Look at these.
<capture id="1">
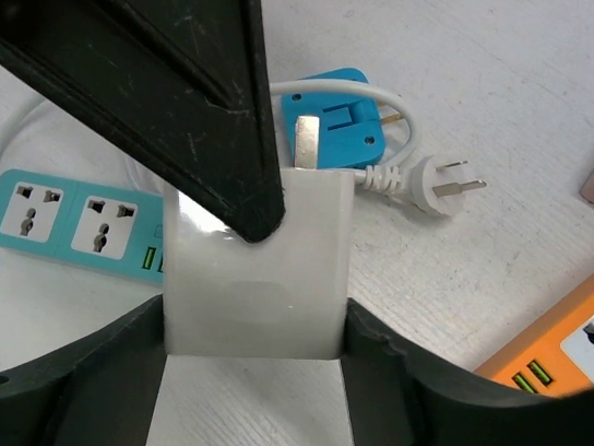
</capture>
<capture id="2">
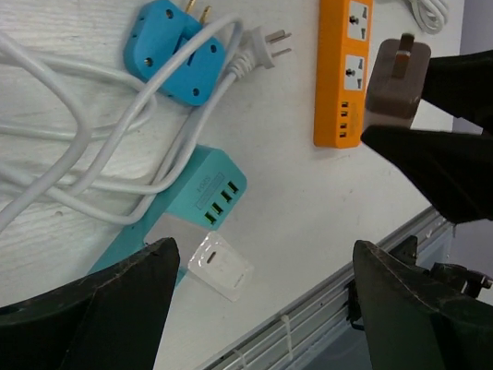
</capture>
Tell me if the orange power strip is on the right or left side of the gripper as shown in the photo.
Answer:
right
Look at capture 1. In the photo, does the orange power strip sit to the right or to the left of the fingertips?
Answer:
right
